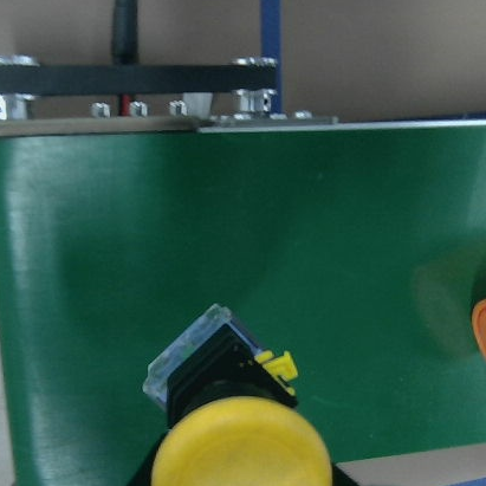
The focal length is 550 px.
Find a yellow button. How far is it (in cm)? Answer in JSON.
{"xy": [243, 474], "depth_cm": 11.6}
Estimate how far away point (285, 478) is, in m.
0.12
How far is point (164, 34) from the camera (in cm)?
25.7
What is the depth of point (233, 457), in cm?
11.8
